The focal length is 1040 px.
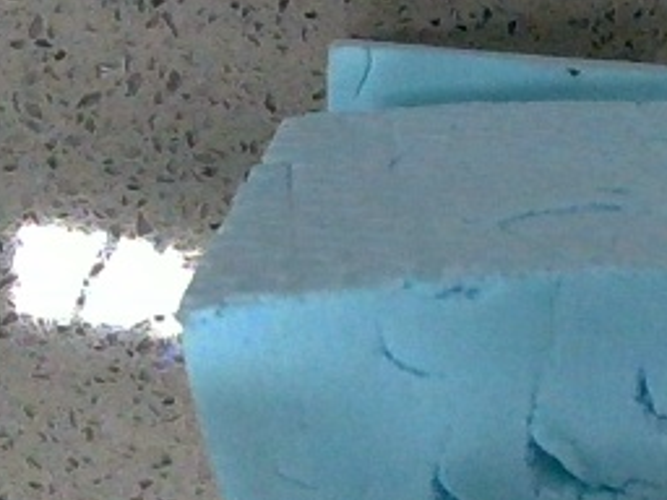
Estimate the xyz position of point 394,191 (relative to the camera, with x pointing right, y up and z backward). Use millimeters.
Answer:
(5, 5, -82)

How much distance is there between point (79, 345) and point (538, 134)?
0.423ft

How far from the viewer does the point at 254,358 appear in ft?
0.224

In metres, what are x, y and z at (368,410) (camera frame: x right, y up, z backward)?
(0.002, -0.011, -0.069)

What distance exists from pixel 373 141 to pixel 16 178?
0.380 feet

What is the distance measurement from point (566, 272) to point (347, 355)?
1.5 centimetres

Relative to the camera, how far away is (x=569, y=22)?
0.186 meters

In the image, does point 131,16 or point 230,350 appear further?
point 131,16

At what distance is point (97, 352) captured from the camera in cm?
20.1

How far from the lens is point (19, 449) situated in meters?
0.204

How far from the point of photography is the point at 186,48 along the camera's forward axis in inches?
7.46

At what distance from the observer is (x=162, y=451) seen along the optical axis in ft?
0.670

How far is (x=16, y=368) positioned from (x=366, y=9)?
93 millimetres

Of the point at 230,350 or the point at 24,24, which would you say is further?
the point at 24,24

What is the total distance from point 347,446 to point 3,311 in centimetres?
14.3

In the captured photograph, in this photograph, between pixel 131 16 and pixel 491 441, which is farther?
pixel 131 16

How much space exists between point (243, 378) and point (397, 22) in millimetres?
129

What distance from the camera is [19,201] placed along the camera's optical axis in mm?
195

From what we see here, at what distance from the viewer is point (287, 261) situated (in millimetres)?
72

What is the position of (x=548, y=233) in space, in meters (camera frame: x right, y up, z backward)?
(0.015, 0.001, -0.071)

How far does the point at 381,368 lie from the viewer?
68 millimetres
